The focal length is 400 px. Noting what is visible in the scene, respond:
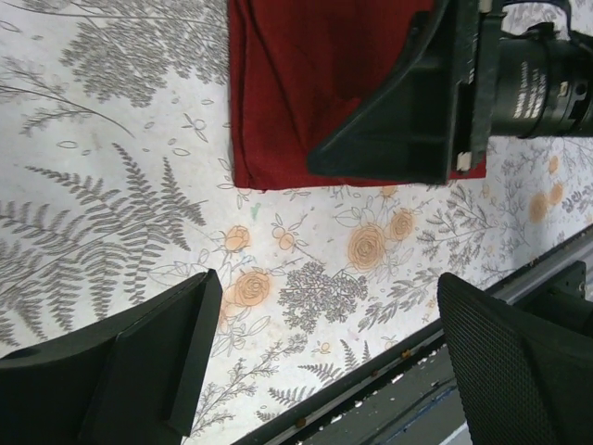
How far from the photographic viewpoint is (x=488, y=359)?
0.095 m

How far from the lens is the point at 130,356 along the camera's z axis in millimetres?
87

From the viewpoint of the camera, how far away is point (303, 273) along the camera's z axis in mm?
313

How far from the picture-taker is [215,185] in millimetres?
269

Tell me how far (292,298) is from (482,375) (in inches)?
8.67

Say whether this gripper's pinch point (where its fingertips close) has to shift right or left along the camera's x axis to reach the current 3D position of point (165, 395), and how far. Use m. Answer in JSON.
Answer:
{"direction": "left", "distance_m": 0.045}

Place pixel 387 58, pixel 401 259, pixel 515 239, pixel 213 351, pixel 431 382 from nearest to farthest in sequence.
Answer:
pixel 213 351, pixel 387 58, pixel 401 259, pixel 431 382, pixel 515 239

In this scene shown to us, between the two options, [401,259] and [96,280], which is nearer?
[96,280]

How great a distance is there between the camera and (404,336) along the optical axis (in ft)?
1.249

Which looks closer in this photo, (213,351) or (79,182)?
(79,182)

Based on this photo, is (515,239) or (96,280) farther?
(515,239)

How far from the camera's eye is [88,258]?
24.1 cm

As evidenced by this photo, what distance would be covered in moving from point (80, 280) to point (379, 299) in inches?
9.22

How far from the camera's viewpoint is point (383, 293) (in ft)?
1.170

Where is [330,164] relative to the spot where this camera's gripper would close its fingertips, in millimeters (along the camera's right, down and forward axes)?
(8, -53, 75)

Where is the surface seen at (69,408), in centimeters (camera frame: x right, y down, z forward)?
(-3.7, 3.1, 6.8)

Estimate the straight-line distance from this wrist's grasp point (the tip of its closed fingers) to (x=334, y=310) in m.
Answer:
0.194

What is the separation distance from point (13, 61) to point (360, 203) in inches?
9.28

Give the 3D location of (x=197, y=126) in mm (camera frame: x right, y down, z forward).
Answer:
(-61, -60, 257)

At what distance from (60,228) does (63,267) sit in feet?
0.074

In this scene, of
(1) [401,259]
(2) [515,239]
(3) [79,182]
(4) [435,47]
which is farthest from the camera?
(2) [515,239]

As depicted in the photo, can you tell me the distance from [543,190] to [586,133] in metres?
0.269

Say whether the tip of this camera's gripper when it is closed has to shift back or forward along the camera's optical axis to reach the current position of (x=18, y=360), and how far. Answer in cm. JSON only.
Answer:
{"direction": "back", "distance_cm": 7.8}

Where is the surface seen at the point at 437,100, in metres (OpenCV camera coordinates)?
(0.073, -0.063, 0.201)

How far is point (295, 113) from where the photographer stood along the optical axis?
0.928ft

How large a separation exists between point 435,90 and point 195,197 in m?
0.159

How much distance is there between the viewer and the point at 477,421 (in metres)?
0.103
